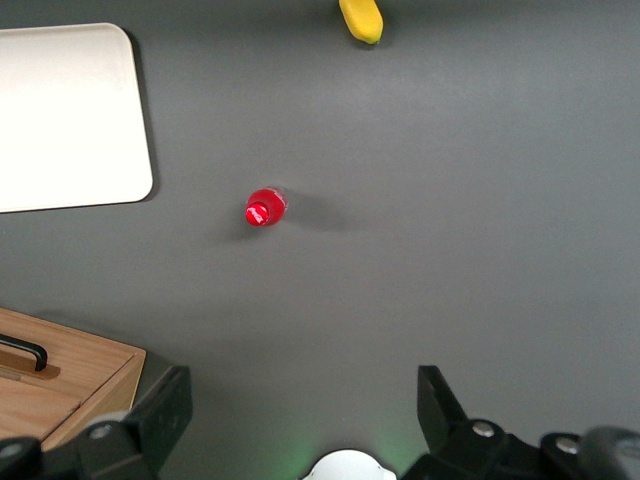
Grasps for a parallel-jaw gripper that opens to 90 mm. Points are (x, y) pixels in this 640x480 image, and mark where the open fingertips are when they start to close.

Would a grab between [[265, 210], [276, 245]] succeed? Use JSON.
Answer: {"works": false, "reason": "finger_hits_object"}

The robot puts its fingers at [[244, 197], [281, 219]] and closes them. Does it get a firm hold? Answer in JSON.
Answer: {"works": true}

